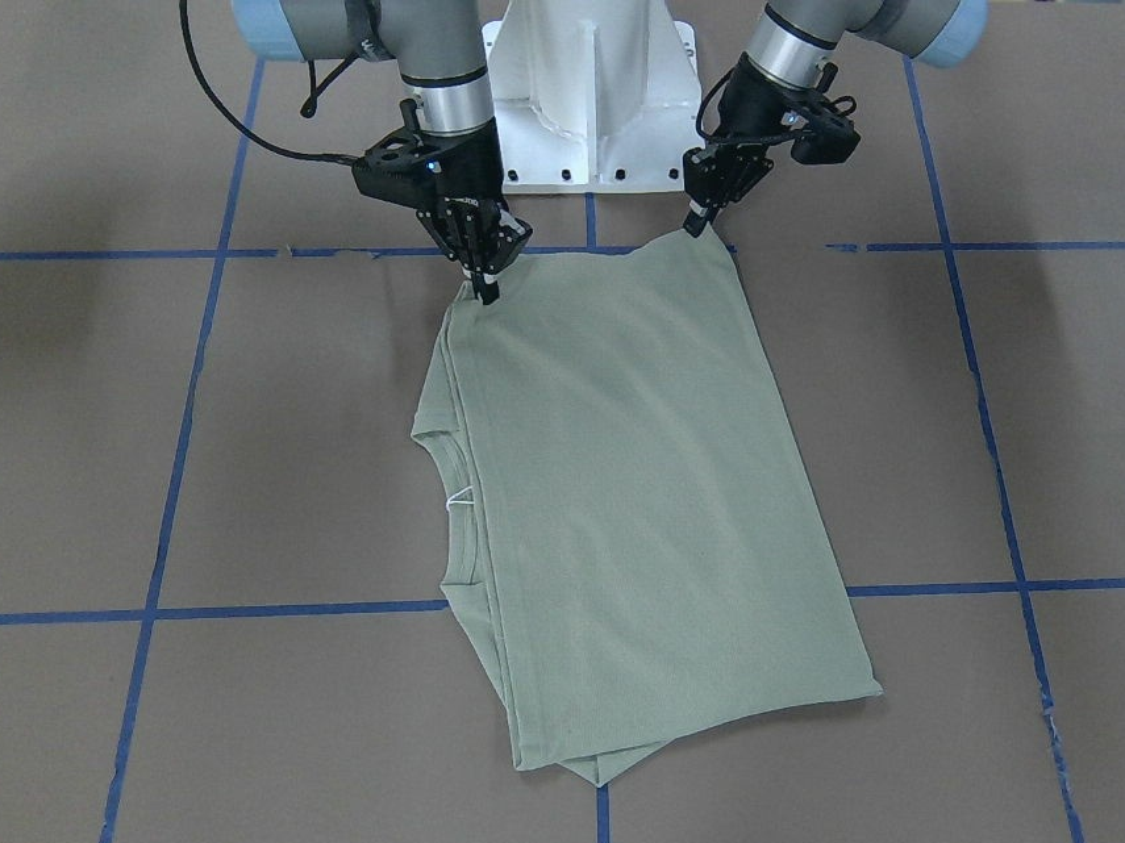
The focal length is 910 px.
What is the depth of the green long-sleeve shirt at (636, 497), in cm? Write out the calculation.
Edges: (474, 550), (799, 444)
Actual span ≈ 33.1 cm
Apparent span = √((799 − 474)² + (550 − 444)²) = 342 px
Distance from the camera = focal length × actual span / apparent span = 910 × 33.1 / 342 = 88.1 cm
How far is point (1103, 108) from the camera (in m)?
1.131
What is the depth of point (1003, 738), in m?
0.798
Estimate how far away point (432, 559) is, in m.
0.843
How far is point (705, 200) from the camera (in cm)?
93.4
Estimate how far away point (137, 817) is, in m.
0.745
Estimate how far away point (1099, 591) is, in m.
0.858
